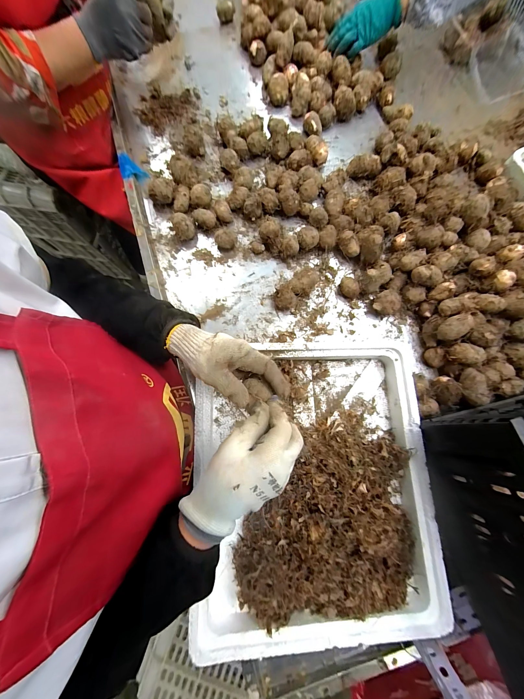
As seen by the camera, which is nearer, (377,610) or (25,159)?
(377,610)

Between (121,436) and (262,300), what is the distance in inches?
14.70

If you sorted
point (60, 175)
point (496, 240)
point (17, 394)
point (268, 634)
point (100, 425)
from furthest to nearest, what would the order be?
point (60, 175), point (496, 240), point (268, 634), point (100, 425), point (17, 394)

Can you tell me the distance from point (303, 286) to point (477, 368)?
340 mm

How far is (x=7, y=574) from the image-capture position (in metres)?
0.133

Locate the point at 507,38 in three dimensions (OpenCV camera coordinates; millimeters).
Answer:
(636, -807, 623)

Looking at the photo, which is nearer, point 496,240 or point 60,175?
point 496,240

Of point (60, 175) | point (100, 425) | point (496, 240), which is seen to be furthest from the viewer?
point (60, 175)

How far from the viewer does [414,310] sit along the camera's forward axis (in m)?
0.495

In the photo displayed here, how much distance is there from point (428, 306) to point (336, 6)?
877 millimetres

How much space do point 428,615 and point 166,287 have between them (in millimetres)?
706

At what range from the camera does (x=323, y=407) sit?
1.463 feet

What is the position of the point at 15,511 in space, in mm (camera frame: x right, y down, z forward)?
(-145, 95, 141)

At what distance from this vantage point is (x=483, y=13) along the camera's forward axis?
0.615 meters

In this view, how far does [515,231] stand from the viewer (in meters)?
0.514

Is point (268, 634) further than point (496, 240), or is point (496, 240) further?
point (496, 240)

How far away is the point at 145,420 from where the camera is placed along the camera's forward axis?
228mm

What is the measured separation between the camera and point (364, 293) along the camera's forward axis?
497mm

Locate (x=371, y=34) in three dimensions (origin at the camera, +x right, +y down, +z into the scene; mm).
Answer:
(263, -758, 578)

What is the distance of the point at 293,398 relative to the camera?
0.438 m

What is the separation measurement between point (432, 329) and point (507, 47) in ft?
2.764

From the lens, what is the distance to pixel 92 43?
1.347ft

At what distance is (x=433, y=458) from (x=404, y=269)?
13.80 inches
